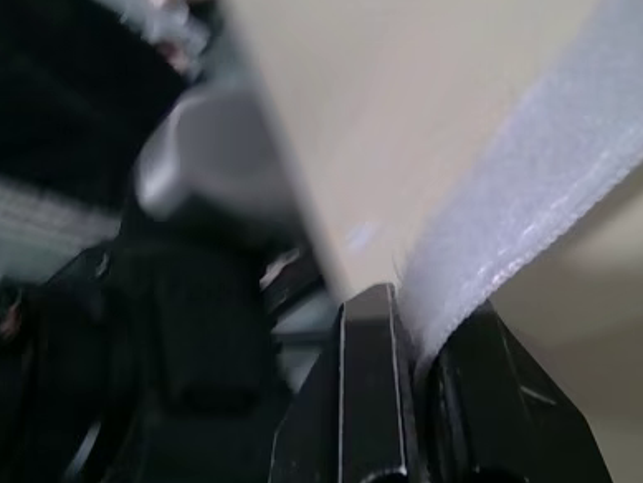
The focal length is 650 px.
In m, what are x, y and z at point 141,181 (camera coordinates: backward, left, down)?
(-0.350, 0.096, -0.032)

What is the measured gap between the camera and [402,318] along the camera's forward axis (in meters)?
0.078

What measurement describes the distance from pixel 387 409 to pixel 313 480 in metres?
0.010

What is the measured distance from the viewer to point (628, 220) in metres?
0.083

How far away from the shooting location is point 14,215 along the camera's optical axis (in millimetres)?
714

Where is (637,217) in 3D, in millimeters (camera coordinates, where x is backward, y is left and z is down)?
(-82, -42, -3)

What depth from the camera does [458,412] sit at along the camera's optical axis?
2.58 inches

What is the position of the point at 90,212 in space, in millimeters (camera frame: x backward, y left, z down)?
(-764, 268, -33)

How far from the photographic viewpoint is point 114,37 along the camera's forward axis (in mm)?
831

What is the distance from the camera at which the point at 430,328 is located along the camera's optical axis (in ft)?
0.247

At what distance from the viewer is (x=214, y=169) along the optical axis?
0.322m

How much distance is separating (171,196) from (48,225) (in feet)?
1.571

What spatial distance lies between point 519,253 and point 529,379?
1.6 cm

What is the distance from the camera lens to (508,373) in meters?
0.069

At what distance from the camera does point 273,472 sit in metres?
0.065
